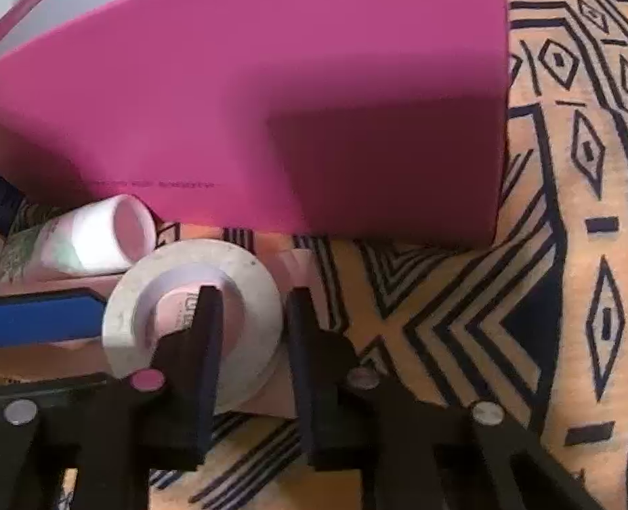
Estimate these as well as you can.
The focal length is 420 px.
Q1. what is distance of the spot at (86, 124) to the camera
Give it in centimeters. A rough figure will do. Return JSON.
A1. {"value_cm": 13}

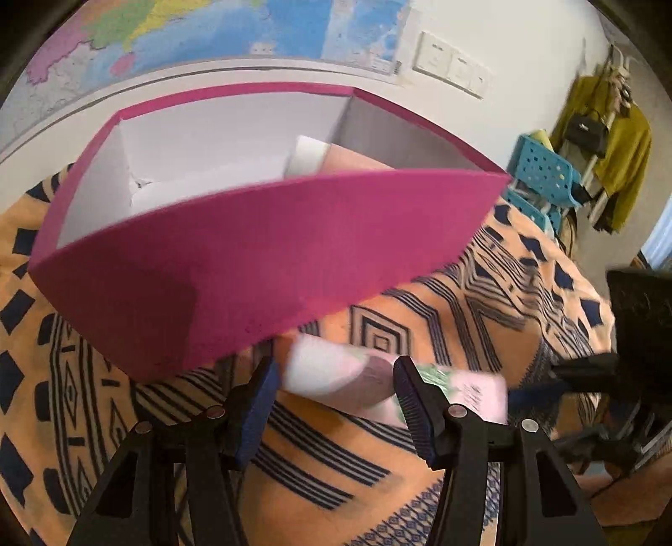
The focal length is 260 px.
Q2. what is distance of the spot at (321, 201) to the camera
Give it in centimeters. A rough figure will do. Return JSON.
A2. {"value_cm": 9}

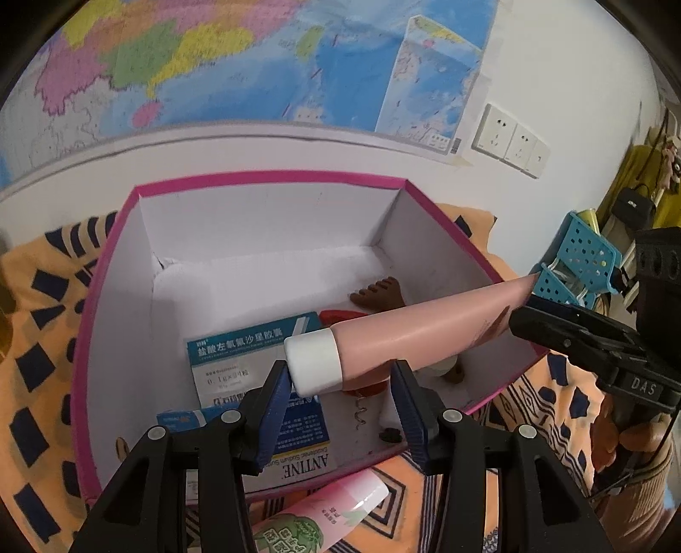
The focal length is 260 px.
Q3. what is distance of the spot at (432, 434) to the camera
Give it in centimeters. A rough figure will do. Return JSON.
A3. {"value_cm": 7}

